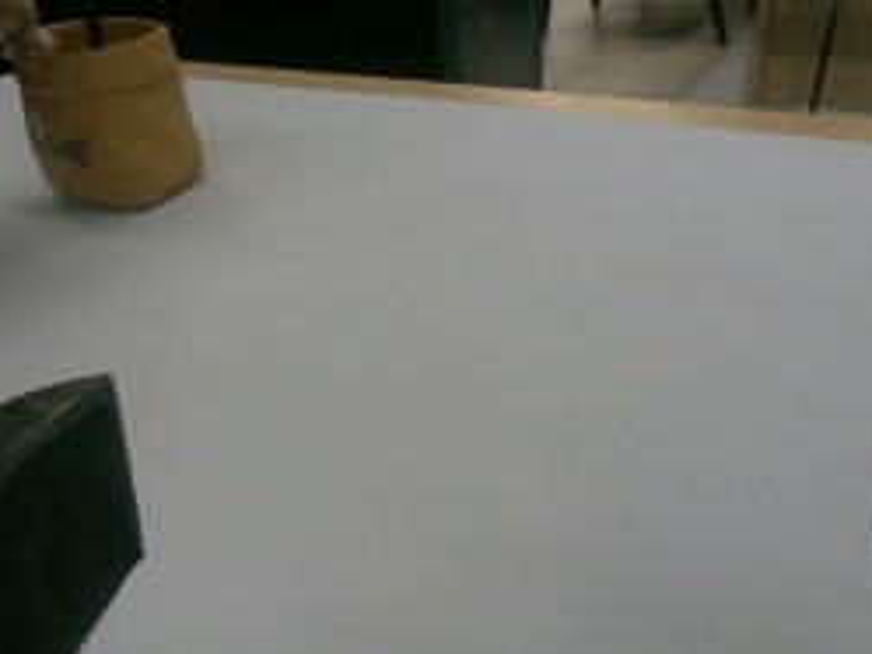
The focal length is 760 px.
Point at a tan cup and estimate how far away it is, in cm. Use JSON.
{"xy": [117, 145], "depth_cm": 37.1}
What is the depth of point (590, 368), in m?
0.26
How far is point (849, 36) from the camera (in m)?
1.35
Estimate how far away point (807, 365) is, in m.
0.25
